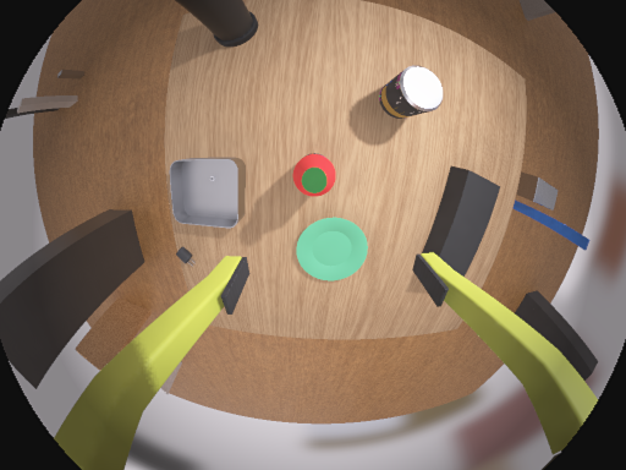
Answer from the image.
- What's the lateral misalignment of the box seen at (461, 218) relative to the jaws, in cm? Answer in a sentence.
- The off-center distance of the box seen at (461, 218) from the gripper centerline is 28.7 cm to the right.
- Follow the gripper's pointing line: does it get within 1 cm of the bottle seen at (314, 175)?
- nope
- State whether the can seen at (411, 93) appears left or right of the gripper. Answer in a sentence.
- Aligning the TCP with the can seen at (411, 93) requires a shift to the right.
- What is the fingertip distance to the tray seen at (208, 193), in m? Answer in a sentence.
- The gap from the gripper tips to the tray seen at (208, 193) is around 0.378 m.
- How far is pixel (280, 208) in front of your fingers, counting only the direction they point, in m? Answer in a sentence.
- The approach-axis offset between the TCP and pixel (280, 208) is 0.304 m.
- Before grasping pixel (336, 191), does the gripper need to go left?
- nope
